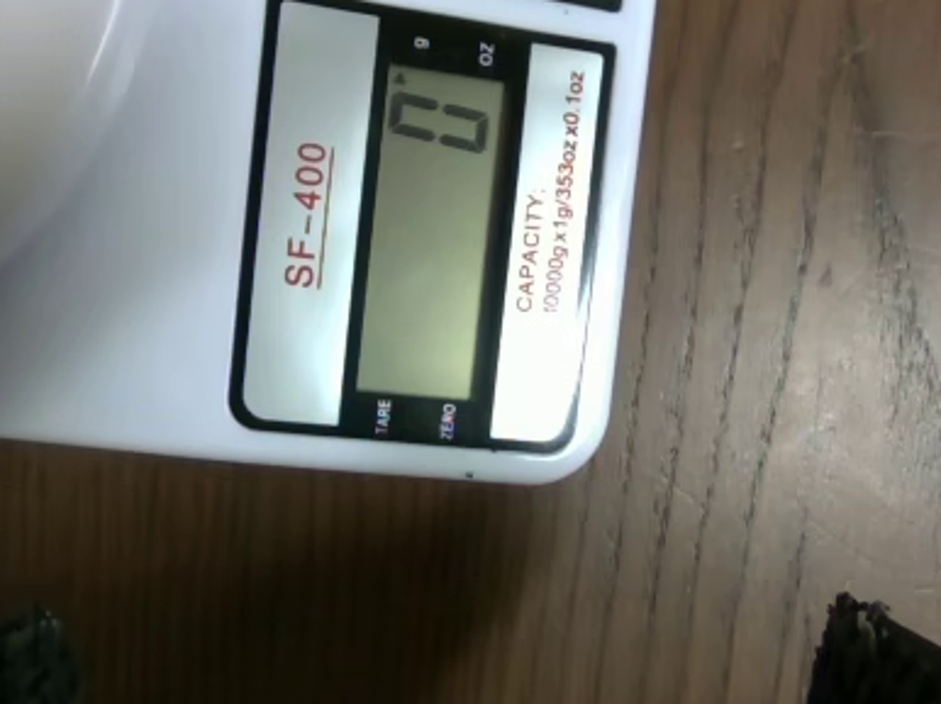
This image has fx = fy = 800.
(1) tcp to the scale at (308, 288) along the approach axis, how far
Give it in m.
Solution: 0.048 m
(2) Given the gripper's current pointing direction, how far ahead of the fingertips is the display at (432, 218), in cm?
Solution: 5.5 cm
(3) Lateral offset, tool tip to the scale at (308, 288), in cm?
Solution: 2.2 cm left
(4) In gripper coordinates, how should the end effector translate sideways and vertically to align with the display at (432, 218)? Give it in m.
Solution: 0.002 m left, then 0.039 m up
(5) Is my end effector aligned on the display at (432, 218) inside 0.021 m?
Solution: no
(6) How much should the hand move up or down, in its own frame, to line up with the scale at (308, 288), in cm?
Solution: 3.0 cm up
